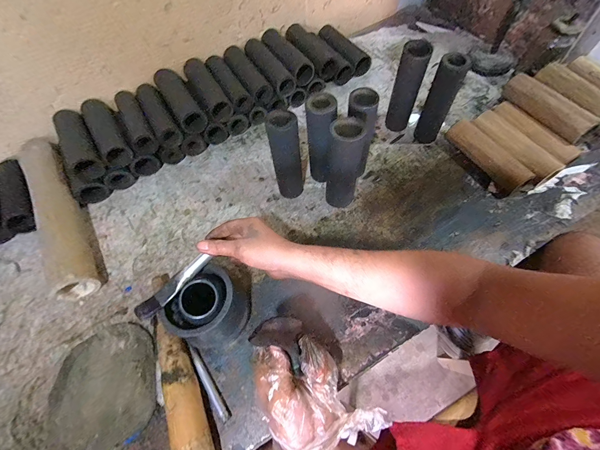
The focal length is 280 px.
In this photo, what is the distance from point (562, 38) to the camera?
57.4cm

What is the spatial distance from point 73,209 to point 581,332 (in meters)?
0.771

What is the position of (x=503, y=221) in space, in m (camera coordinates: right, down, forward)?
(0.383, -0.006, 0.530)

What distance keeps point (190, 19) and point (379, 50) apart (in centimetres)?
50.0

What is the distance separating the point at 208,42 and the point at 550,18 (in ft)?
2.566

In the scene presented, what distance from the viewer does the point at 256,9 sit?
66.9cm

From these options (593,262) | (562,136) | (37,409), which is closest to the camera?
(37,409)

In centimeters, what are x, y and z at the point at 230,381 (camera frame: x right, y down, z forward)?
(-10.6, 23.9, 43.0)

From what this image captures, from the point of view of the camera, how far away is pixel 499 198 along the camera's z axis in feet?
1.812

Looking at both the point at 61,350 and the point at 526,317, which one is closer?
the point at 526,317

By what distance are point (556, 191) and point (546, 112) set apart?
0.519 ft

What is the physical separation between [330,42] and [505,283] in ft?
2.337

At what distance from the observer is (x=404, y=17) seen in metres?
0.824

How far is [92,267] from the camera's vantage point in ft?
1.663

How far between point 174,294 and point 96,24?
0.562 metres

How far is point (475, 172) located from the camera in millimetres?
582

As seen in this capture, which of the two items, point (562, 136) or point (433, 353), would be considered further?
point (433, 353)

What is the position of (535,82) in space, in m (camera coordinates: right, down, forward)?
(0.479, -0.291, 0.574)

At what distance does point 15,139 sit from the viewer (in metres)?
0.609

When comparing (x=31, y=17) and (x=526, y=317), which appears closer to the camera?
(x=526, y=317)

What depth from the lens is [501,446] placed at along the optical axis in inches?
16.26

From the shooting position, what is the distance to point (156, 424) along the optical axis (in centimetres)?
40.5

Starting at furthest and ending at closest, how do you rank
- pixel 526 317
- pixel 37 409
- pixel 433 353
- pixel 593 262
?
pixel 433 353, pixel 593 262, pixel 37 409, pixel 526 317
